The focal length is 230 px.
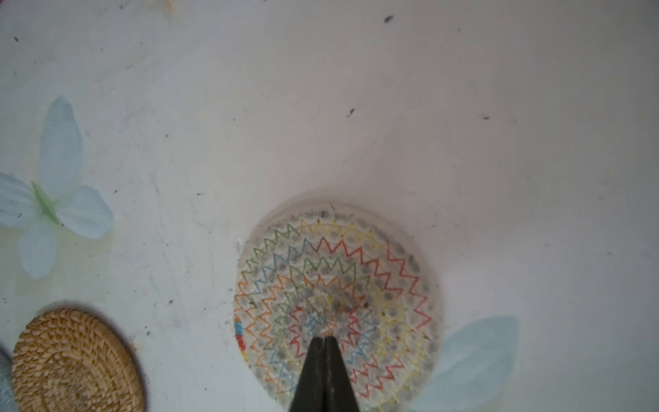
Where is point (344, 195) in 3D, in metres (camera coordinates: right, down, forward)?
(0.010, -0.010, 0.111)

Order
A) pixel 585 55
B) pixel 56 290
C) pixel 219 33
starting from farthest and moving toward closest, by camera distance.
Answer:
pixel 56 290
pixel 219 33
pixel 585 55

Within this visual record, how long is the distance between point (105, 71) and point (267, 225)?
126mm

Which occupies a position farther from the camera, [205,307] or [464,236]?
[205,307]

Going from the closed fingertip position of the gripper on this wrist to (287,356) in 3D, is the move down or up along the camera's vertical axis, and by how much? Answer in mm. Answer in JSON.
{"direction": "down", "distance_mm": 18}

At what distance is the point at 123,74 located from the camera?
5.09 inches

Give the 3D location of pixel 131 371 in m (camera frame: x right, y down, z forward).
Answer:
(-0.118, 0.088, 0.142)

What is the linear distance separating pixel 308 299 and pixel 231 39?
12.8 centimetres

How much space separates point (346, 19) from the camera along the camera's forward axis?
10.3 cm

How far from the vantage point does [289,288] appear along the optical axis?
0.119m

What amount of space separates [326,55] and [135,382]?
8.09 inches

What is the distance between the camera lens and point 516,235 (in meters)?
0.098

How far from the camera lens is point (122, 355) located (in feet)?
0.466

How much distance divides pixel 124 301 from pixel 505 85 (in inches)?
8.94

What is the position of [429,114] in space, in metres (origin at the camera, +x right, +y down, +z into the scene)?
(0.046, -0.042, 0.100)

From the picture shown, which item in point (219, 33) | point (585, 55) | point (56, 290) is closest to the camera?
point (585, 55)

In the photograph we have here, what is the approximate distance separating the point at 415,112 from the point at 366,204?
0.142ft

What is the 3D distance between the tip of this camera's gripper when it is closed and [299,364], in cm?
3.5

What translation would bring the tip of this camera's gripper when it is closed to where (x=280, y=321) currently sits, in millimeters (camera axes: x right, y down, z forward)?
(-21, 0, 27)

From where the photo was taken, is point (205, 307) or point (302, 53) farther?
point (205, 307)

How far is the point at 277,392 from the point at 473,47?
180 mm

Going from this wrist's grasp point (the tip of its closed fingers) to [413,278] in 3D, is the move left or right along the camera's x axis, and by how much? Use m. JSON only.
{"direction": "right", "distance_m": 0.043}

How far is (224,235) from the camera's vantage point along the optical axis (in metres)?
0.126

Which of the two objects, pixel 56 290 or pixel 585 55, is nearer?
pixel 585 55

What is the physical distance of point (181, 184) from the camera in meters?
0.128

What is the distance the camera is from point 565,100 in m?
0.090

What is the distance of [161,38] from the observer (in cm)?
12.2
